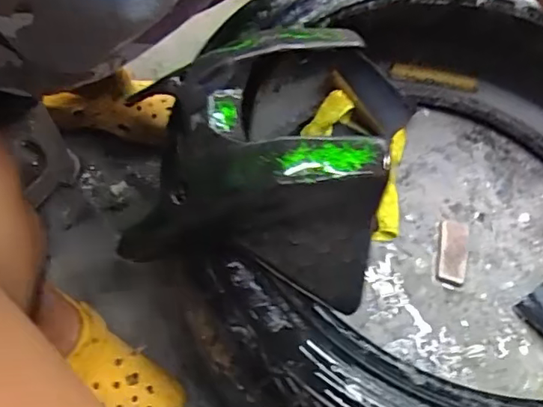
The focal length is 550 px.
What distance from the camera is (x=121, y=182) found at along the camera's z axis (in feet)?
2.645

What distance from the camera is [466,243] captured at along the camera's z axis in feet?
2.593

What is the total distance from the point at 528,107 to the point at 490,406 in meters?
0.581

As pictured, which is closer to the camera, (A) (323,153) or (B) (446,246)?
(A) (323,153)

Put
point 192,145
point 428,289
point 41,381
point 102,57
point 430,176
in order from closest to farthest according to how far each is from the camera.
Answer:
point 41,381
point 102,57
point 192,145
point 428,289
point 430,176

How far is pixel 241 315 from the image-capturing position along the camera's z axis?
1.536ft

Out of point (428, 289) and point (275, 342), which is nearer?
point (275, 342)

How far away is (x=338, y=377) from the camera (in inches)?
17.47

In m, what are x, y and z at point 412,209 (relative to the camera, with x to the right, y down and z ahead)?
(0.205, 0.009, 0.807)

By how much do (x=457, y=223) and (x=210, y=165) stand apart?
0.477m

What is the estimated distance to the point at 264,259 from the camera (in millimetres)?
474

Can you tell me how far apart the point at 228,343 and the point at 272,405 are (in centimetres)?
6.4

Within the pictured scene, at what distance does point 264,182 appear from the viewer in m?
0.453

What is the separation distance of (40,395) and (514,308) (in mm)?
677

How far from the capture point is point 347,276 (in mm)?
475

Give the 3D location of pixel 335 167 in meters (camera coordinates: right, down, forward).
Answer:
(0.052, -0.029, 0.444)

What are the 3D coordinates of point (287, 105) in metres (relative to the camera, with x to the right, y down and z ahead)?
(0.027, -0.160, 0.899)

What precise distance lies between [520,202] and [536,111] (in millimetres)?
151

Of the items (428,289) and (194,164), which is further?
(428,289)

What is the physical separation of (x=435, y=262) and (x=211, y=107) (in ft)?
1.384

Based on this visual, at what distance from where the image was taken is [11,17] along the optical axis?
0.229 metres

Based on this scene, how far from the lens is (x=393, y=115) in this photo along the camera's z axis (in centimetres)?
86.4

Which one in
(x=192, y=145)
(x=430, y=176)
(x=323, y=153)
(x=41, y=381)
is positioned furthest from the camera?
(x=430, y=176)
